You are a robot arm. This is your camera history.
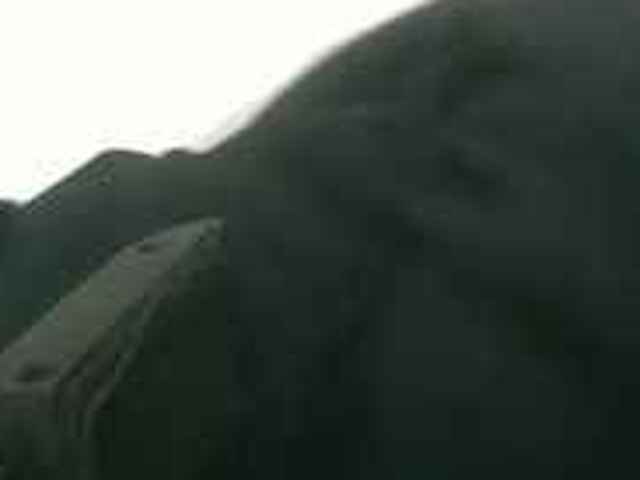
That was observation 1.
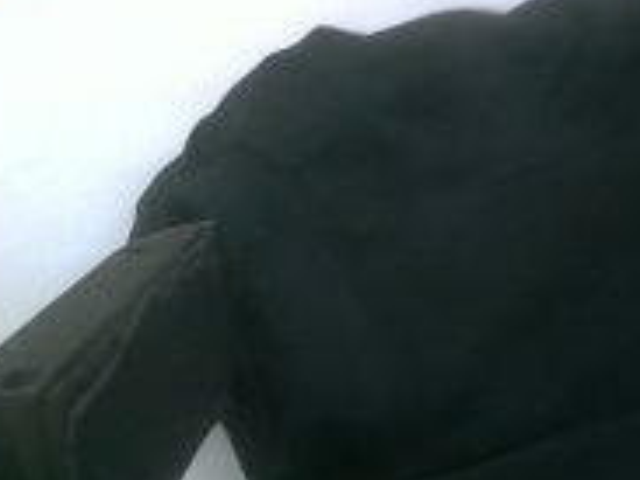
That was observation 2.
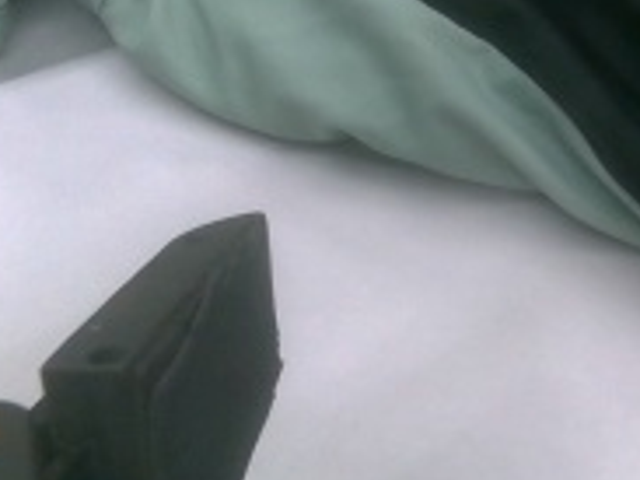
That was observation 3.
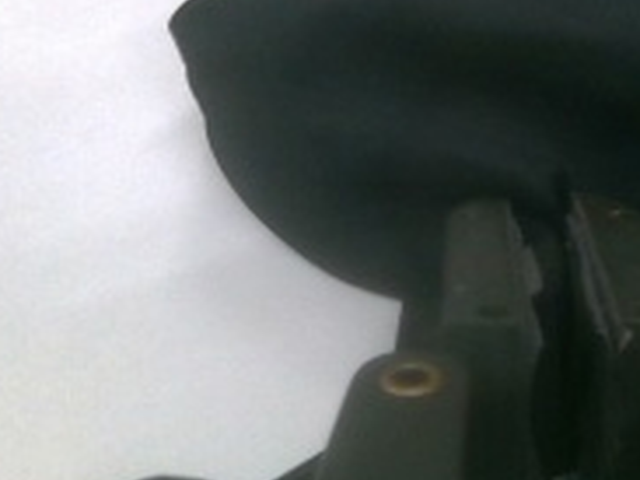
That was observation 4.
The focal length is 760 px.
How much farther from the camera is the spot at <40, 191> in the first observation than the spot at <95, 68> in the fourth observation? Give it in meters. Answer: 0.102 m
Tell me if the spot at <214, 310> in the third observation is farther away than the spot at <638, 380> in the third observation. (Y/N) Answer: N
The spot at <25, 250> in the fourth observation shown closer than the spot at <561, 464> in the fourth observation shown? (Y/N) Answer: N
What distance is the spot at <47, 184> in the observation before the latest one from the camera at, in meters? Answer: 0.209 m
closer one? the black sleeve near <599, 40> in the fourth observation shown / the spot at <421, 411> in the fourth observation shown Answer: the spot at <421, 411> in the fourth observation shown
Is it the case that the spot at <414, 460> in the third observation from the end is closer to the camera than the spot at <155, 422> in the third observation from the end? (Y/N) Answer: N
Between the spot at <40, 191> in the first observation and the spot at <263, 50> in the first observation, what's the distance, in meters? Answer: 0.080 m
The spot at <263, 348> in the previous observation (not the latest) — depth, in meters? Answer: 0.099 m
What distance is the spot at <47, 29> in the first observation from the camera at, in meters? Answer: 0.260 m
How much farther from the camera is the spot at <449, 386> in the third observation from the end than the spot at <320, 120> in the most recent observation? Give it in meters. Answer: 0.097 m
